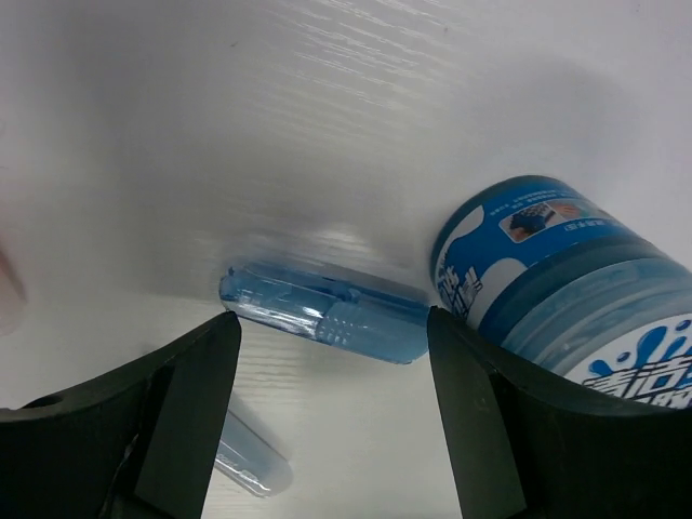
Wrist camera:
I'd like to know the distance between point (173, 483) and point (44, 31). Measure in millimeters. No need to be exact.
=> Close to 108 mm.
Depth order question: does point (173, 483) come after point (260, 380) going away from the camera?
=> nope
What depth does the camera see point (332, 31) at, in millimeters? No need to be exact.
=> Looks like 112 mm.
How far off is point (600, 351) from whoever took this picture, in millimeters? No need to be exact.
=> It's roughly 96 mm from the lens.
I need the actual distance from point (61, 411) to point (332, 31), not the on-screen one. Measure in millimeters. No need to be exact.
=> Close to 104 mm.
How far back from the lens is point (61, 411), in millimeters? No need to be exact.
=> Approximately 65 mm.
